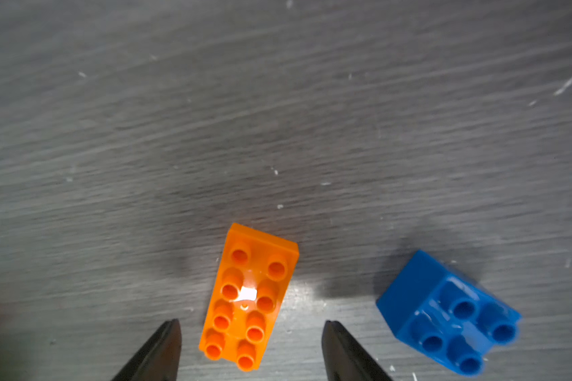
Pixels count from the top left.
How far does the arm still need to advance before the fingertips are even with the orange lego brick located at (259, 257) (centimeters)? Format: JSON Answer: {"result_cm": 1.4}
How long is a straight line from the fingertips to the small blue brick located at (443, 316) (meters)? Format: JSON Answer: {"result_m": 0.070}
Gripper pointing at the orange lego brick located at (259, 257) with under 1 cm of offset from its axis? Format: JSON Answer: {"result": false}
